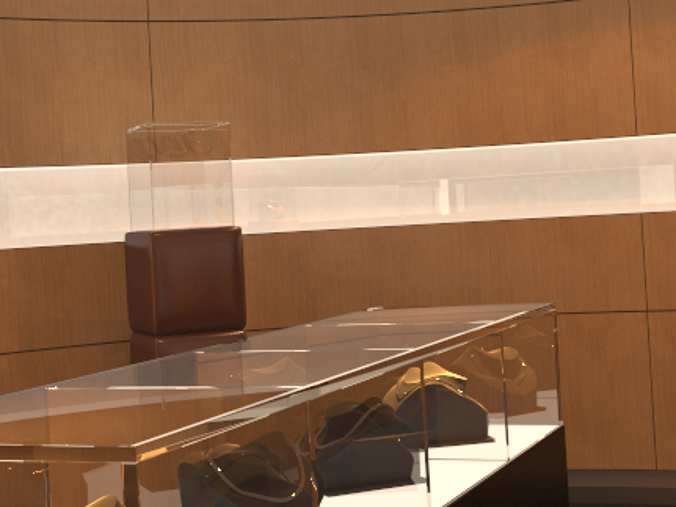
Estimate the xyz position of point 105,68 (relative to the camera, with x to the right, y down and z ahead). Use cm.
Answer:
(-120, -96, 720)

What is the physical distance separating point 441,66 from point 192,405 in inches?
211

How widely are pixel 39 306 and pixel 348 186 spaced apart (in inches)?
69.2

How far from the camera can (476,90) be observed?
295 inches

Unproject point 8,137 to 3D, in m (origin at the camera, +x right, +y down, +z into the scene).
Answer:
(-1.64, -0.58, 6.93)

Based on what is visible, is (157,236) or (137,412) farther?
(157,236)

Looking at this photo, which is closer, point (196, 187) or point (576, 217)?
point (196, 187)

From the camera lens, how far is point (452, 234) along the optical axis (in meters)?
7.54

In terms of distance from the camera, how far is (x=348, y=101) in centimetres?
753

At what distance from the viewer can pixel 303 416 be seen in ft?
8.22

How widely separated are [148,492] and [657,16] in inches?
226

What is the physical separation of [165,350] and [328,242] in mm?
1409

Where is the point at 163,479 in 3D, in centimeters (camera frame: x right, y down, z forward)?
(-25, 33, 204)

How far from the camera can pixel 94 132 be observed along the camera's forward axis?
717 centimetres

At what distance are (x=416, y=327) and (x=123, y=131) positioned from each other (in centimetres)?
389

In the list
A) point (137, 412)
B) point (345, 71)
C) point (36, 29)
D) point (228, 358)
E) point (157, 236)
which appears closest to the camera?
point (137, 412)

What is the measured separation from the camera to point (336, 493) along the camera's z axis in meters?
2.63

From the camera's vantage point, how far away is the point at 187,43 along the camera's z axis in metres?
7.36

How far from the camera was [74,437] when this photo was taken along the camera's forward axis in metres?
2.09

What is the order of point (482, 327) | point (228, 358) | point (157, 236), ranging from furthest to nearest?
point (157, 236), point (482, 327), point (228, 358)

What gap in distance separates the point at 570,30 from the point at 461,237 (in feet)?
4.11

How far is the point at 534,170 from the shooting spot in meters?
7.45

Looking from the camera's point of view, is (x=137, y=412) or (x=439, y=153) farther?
(x=439, y=153)
